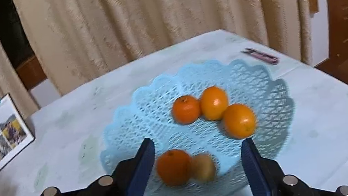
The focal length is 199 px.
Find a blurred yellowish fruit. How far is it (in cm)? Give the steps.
Pixel: (204, 167)
Opposite edges: (190, 168), (216, 168)
Apparent size = 216 - 190 = 26 px
True size ≈ 2.4 cm
Distance = focal length * true size / apparent size = 199 * 2.4 / 26 = 18.4 cm
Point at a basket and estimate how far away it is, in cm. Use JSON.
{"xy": [134, 107], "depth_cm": 26.5}
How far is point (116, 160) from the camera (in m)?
0.192
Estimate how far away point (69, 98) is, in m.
0.455
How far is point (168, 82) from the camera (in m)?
0.292
